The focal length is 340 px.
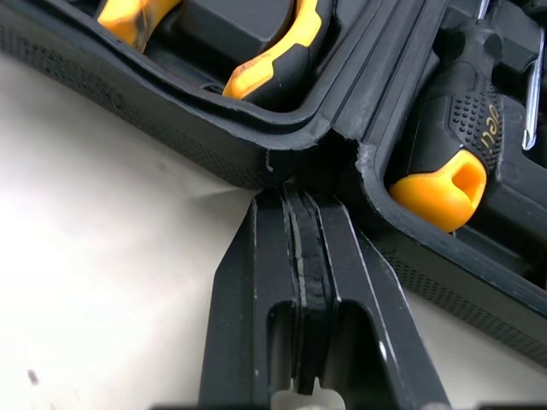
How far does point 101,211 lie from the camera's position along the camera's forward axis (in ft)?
0.290

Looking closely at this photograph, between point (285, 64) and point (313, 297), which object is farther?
point (285, 64)

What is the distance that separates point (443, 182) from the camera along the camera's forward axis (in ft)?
0.254

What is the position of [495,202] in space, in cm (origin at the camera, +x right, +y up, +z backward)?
(6.2, 0.1, -9.4)

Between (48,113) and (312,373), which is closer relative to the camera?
(312,373)

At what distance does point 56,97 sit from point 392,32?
0.100 m

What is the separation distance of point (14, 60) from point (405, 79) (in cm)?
11.0

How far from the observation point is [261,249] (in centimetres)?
6.1

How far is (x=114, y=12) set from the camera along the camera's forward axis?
7.7 centimetres

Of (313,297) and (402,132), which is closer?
(313,297)

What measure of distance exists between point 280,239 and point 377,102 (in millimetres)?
44

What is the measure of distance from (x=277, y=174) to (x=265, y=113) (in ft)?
0.053

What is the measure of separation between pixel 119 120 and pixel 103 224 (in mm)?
32

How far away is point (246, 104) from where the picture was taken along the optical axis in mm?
68

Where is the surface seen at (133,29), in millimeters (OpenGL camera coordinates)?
(-34, 43, -81)

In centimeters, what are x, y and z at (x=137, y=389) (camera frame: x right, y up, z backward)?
(-3.0, -4.1, -7.3)

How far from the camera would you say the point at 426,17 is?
0.359 ft

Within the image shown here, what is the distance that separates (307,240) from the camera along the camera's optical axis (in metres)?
0.063

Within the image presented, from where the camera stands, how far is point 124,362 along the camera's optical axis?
0.248 ft

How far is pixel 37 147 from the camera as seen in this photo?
9.0 centimetres

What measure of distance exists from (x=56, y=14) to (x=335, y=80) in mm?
60
